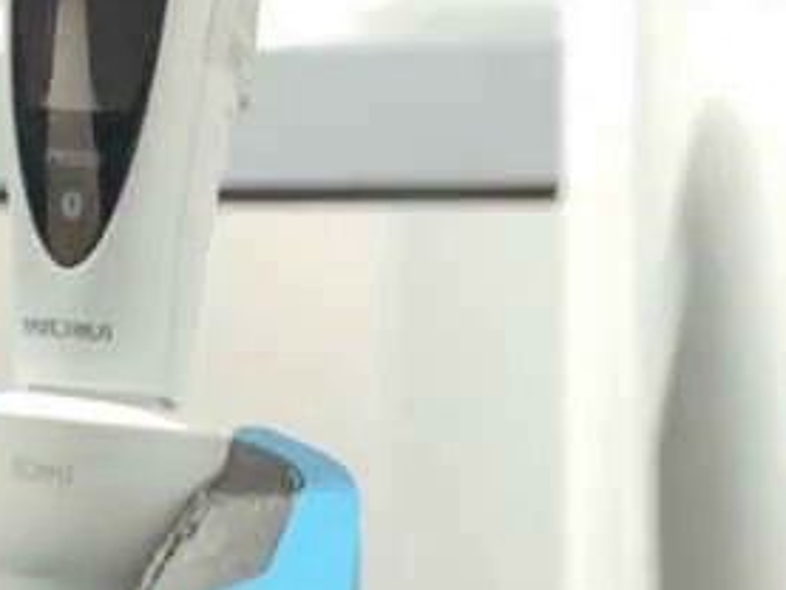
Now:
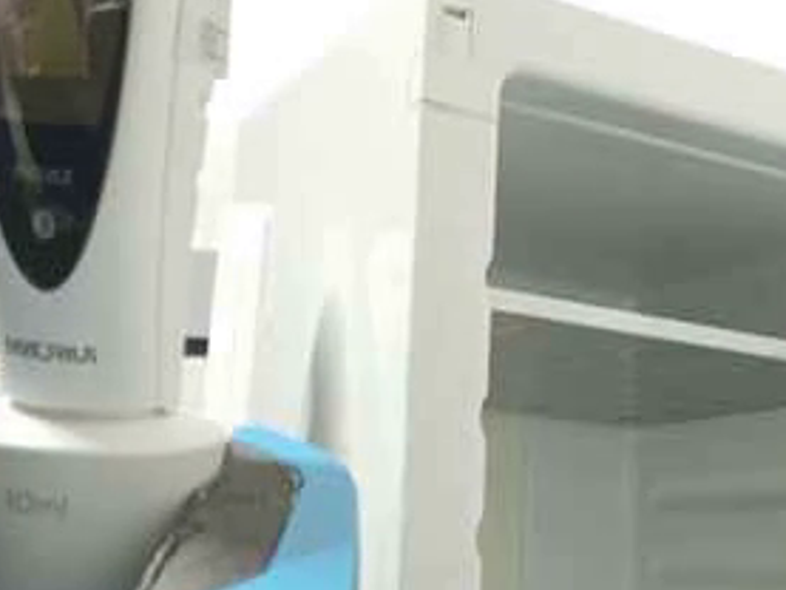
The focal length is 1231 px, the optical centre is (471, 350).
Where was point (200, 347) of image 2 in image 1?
[545, 190]
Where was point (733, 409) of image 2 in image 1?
out of view
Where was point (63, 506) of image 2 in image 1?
moved
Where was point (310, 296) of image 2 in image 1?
[675, 100]
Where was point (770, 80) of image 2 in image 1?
out of view
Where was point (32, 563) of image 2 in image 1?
moved
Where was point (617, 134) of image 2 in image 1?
out of view
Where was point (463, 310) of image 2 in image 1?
out of view
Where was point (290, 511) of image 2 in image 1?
on the gripper
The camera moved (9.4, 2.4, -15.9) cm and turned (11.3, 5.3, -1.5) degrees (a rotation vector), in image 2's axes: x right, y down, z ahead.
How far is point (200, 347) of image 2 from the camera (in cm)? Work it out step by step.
Match in image 1: (545, 190)
Lens distortion: small
With the camera's turn undone = (545, 190) rotated by (-11.3, -5.3, 1.5) degrees = (432, 434)
Shift in x = 432 - 200 = 232 px
Pixels from centre = 432 - 471 = -39 px
Depth = (focal length × move right - pixels from centre × move ahead) / shift = (1231 × 9.4 - (-39) × (-15.9)) / 232 = (11571.4 - 620.1) / 232 = 10951.3 / 232 = 47.2 cm
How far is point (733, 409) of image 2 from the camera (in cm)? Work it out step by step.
Match in image 1: out of view, so can't triangulate
Estimated depth ≈ 71.8 cm
